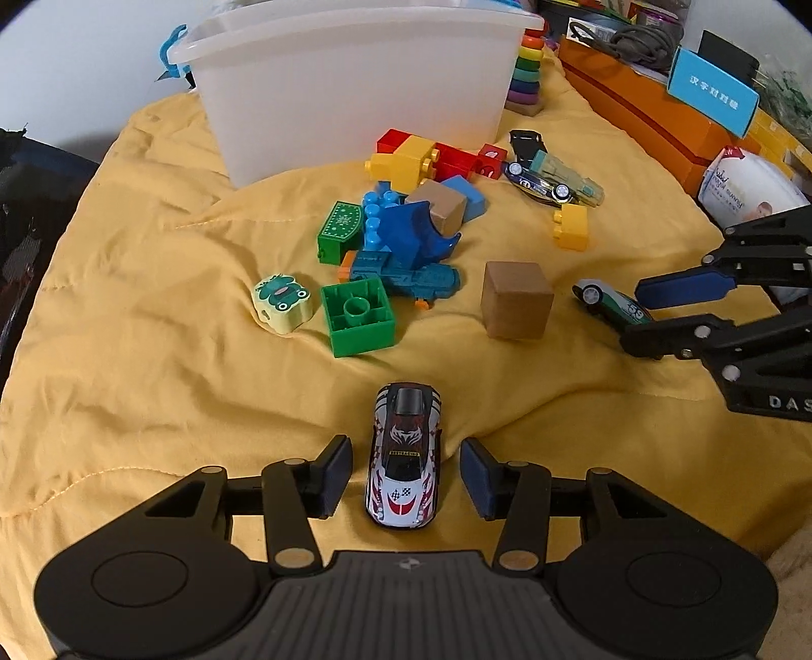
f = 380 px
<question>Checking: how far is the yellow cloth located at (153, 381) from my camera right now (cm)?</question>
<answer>16.1 centimeters</answer>
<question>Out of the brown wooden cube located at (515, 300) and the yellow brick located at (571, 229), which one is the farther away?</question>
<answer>The yellow brick</answer>
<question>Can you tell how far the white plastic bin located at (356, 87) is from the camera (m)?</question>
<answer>0.204 meters</answer>
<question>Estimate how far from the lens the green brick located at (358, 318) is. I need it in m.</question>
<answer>0.165 meters</answer>
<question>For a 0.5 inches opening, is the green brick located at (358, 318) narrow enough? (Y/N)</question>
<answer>N</answer>
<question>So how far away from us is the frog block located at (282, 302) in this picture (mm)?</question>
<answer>176 millimeters</answer>
